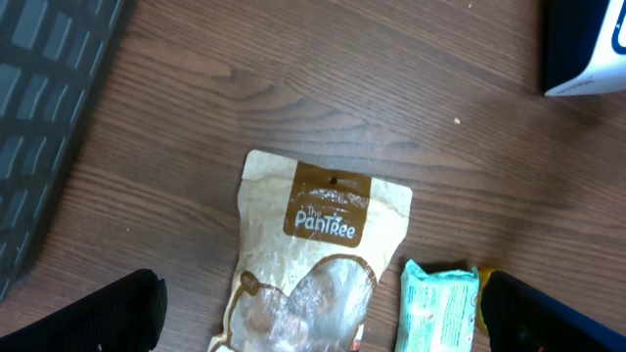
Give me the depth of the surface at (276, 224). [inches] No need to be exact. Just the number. 10
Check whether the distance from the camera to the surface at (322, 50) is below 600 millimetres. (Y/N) Y
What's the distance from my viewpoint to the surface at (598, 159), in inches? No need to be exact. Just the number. 13
